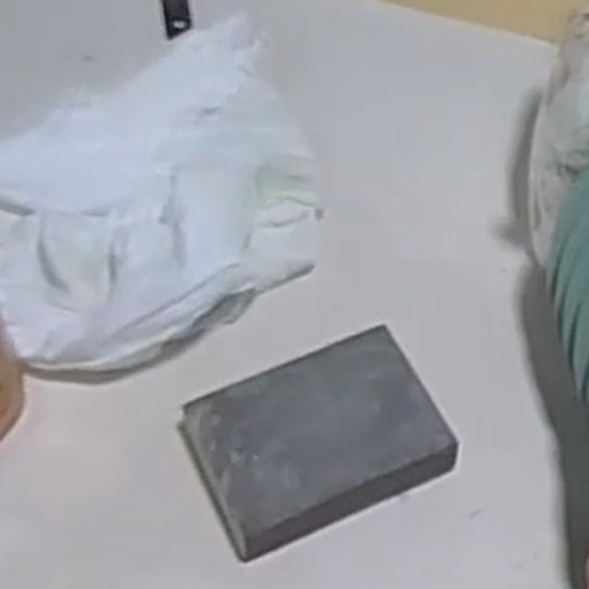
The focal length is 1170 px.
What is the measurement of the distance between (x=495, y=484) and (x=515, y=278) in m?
0.111

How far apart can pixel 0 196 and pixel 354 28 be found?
225 millimetres

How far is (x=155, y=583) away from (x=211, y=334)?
0.118m

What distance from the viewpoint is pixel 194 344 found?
1.821 ft

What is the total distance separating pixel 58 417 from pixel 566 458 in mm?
227

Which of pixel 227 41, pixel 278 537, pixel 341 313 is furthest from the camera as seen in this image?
pixel 227 41

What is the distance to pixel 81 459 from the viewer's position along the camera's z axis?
52.7 cm

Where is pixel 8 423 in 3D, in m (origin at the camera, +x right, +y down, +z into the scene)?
(-0.126, 0.057, 0.532)

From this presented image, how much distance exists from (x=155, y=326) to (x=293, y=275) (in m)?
0.086

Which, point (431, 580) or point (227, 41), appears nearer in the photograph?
point (431, 580)

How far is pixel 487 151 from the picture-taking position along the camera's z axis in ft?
1.996

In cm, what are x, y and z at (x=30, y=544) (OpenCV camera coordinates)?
(-11.1, 10.5, 51.0)

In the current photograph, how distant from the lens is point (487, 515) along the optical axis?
0.508 metres

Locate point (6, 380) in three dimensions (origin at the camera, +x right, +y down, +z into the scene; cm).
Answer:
(-12.1, 3.6, 50.6)

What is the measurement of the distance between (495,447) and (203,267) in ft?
0.498

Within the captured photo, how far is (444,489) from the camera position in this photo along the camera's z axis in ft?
1.687

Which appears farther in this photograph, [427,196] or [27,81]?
[27,81]

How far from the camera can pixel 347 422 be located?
50.9 cm

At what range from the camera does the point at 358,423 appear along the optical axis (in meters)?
0.509

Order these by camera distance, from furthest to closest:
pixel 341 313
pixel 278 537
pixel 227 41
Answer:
pixel 227 41
pixel 341 313
pixel 278 537

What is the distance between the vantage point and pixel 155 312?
517mm

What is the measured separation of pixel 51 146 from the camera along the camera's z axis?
1.985 ft

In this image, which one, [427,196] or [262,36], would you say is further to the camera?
[262,36]
